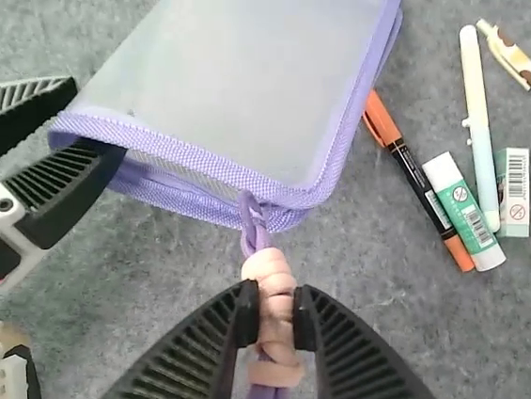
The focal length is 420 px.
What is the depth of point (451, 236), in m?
0.285
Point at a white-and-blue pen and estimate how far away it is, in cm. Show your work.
Location: (477, 121)
Edge pixels: (464, 28), (488, 227)
Size in the image = √((488 - 464)² + (227 - 28)²) = 200 px
Real size ≈ 14.4 cm
Distance = focal length × real size / size in the image = 420 × 14.4 / 200 = 30.2 cm
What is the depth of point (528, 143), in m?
0.304
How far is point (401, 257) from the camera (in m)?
0.293
